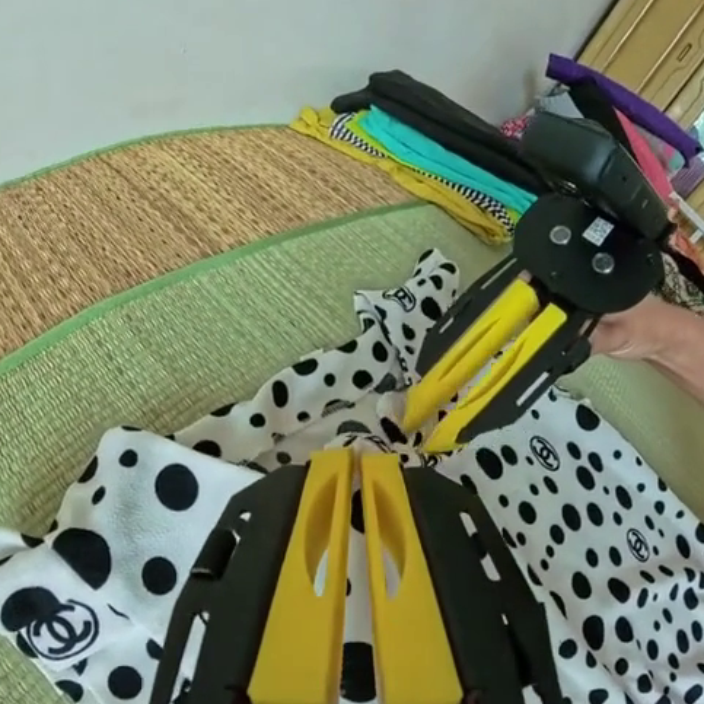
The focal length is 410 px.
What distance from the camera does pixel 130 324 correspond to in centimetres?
29.7

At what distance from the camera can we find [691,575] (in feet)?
1.030

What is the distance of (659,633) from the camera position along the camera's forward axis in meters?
0.268

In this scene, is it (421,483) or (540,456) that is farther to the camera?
(540,456)

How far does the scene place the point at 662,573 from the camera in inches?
12.25

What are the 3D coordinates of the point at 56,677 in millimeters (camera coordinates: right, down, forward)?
(-159, 153, 130)

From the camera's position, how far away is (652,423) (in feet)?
1.601

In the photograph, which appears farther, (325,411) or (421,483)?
(325,411)

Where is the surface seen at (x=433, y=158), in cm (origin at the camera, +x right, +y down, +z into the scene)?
(12.2, -30.7, 61.3)

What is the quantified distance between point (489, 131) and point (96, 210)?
55.6cm

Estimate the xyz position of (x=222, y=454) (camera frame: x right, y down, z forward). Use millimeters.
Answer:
(-81, 60, 241)

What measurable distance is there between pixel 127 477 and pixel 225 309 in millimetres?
184

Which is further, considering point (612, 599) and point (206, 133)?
point (206, 133)

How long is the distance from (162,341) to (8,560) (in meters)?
0.190

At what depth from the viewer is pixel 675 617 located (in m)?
0.285

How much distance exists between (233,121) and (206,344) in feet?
1.477

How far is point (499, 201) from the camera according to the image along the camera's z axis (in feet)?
1.940

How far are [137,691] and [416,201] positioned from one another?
0.668 meters

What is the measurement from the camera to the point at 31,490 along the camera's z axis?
0.646ft

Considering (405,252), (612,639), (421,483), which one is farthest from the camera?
(405,252)

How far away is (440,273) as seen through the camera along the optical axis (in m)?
0.439

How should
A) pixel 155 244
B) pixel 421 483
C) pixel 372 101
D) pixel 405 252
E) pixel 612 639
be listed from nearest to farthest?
pixel 421 483, pixel 612 639, pixel 155 244, pixel 405 252, pixel 372 101

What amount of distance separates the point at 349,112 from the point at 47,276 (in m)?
0.539
